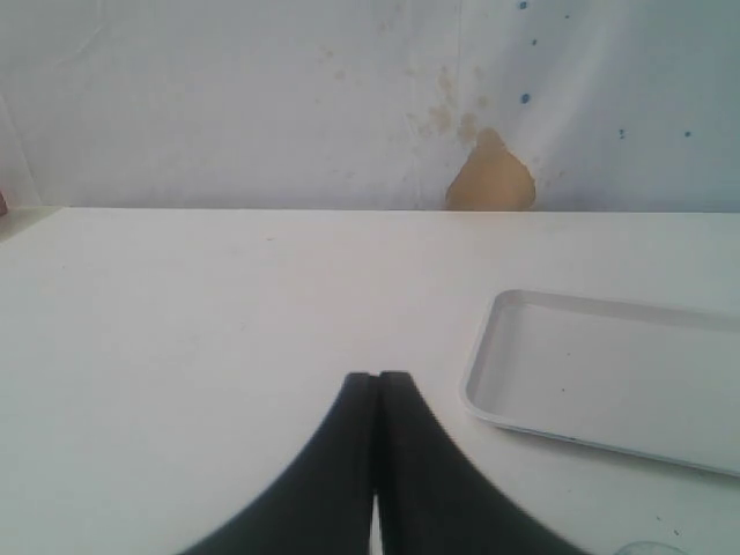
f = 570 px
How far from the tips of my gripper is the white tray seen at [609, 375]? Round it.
about 0.35 m

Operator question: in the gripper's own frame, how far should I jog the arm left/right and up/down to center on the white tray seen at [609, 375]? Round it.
0.18 m to the right / 0.16 m down

